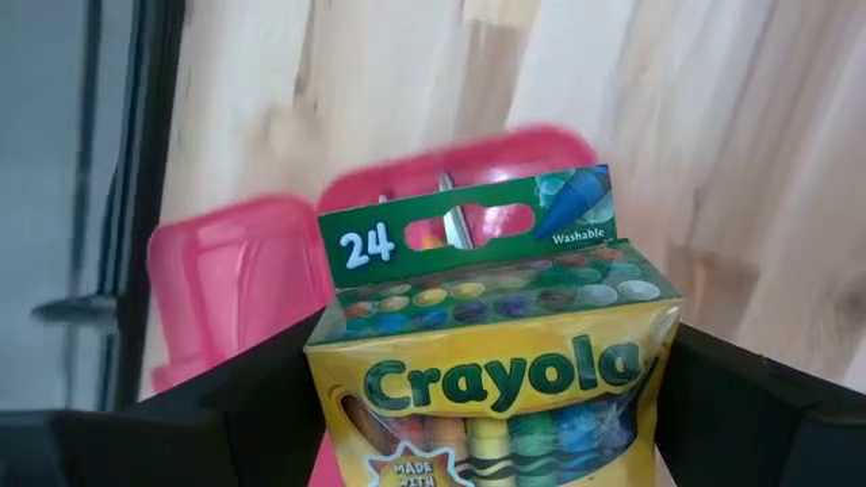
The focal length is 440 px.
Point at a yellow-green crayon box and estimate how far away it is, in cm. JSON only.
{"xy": [489, 346], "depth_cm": 7.8}
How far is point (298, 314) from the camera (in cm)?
27.6
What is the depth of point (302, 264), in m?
0.270
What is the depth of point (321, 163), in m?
0.267
